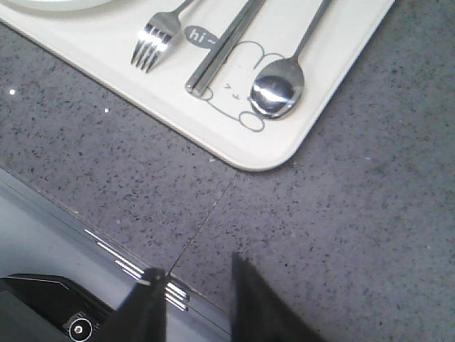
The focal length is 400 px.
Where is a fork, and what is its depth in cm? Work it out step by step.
Pixel: (163, 26)
Edges: (148, 22), (171, 37)
Size in the image = sqrt((171 - 148)**2 + (37 - 22)**2) = 27 px
Actual size ~ 2.2 cm
Depth = focal length * actual size / size in the image = 400 * 2.2 / 27 = 32.6 cm
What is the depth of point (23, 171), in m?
0.283
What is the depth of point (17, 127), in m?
0.294
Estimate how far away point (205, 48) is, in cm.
32.0
